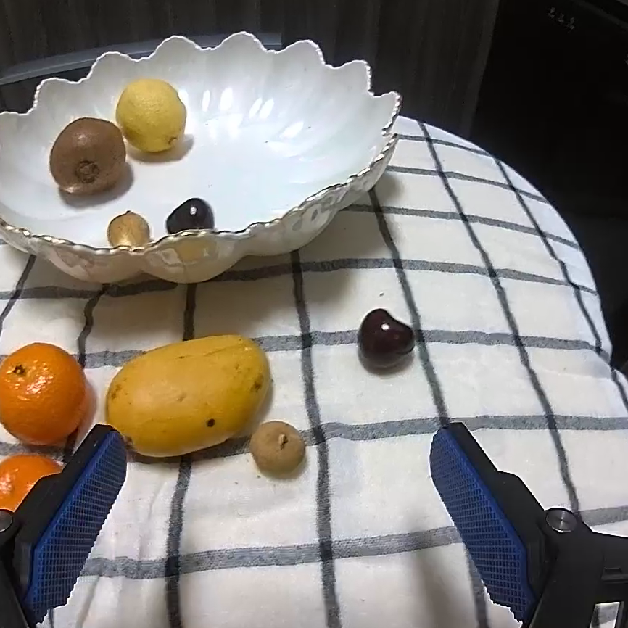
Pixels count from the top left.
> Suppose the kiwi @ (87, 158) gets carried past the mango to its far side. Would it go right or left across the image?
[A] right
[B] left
A
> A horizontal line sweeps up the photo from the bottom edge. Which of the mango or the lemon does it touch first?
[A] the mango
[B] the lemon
A
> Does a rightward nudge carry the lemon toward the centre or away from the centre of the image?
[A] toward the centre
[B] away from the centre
A
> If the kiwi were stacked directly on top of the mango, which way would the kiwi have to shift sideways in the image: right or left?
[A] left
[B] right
B
